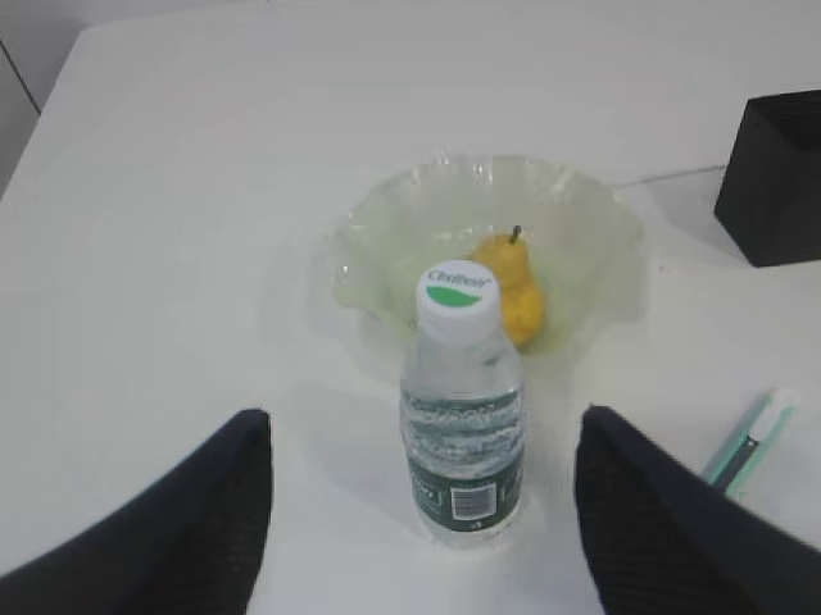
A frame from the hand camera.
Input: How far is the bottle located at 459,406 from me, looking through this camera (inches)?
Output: ~10.2 in
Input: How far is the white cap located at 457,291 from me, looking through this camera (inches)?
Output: ~9.3 in
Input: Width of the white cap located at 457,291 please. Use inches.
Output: ~1.2 in
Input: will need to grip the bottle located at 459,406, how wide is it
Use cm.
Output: ~5.3 cm
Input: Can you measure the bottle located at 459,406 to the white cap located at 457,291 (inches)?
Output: ~2.1 in
